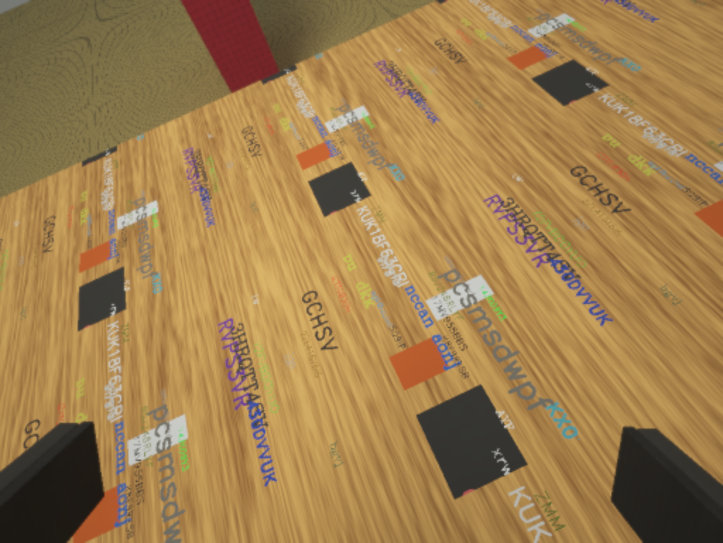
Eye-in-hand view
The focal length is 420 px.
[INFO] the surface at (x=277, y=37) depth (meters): 2.141
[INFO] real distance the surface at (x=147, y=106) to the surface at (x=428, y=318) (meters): 2.315
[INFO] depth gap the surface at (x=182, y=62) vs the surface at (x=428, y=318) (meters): 2.006
